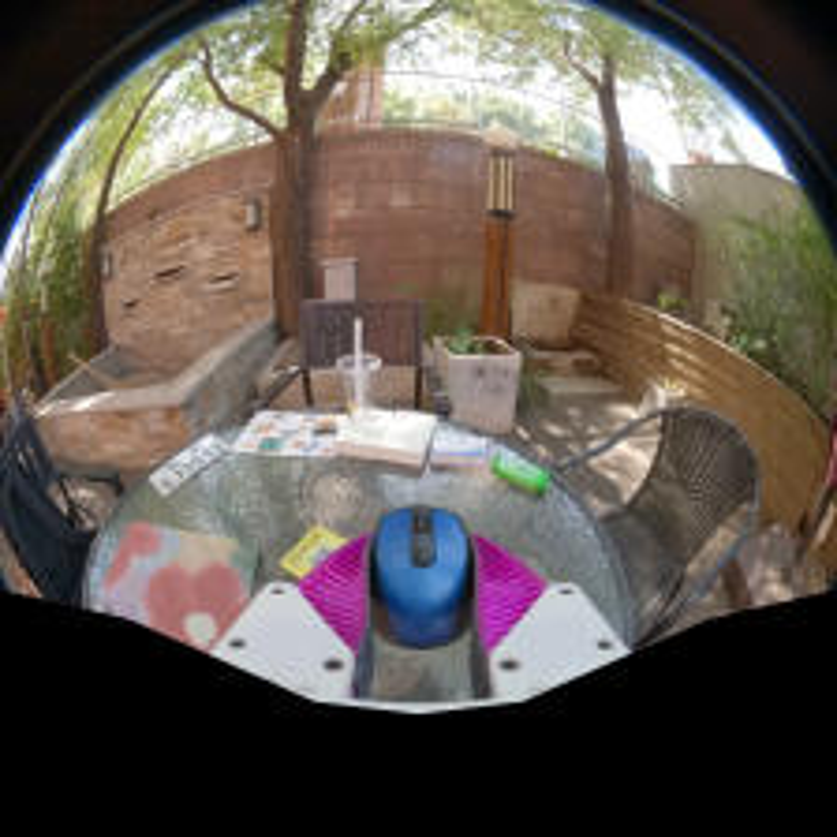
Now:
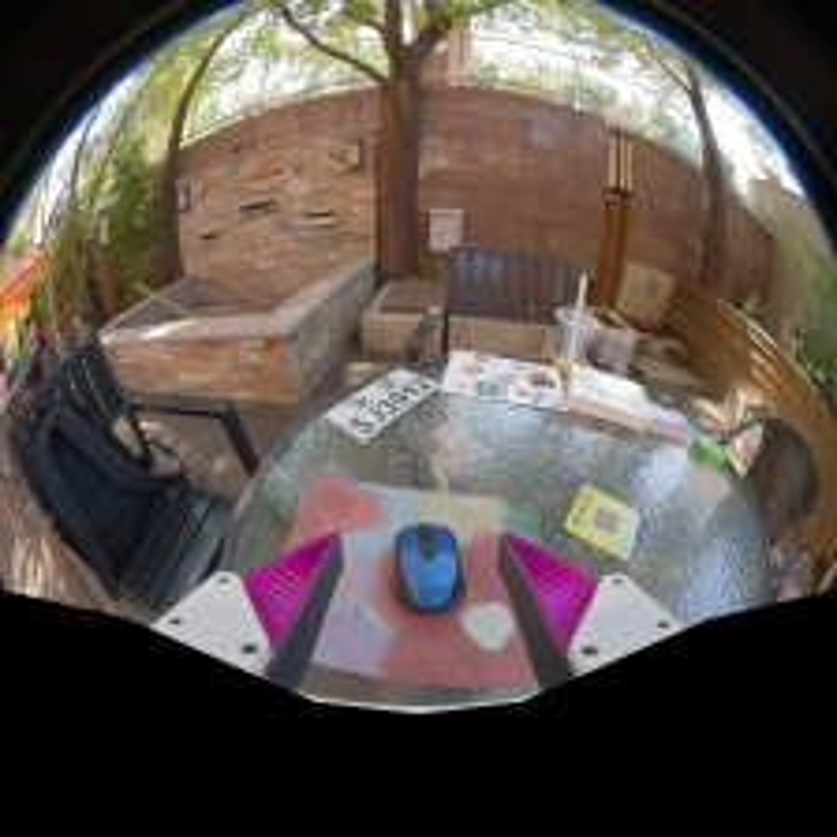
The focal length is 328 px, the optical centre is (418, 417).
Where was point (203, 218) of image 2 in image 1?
[124, 285]
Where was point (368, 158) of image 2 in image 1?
[263, 217]
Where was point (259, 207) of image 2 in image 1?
[169, 274]
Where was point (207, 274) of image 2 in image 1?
[129, 342]
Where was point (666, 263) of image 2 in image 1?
[570, 276]
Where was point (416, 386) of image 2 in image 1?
[213, 449]
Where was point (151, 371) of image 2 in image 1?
[83, 442]
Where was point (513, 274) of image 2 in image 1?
[363, 322]
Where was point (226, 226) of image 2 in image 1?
[143, 293]
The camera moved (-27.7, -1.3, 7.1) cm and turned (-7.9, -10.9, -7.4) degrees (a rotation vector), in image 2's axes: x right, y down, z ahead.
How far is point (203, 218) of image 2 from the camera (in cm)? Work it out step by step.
Same point in image 1: (124, 285)
Lens distortion: too large to triangulate
Depth ≈ 251.8 cm
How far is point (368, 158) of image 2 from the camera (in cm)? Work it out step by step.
Same point in image 1: (263, 217)
Lens distortion: too large to triangulate
Depth ≈ 225.7 cm
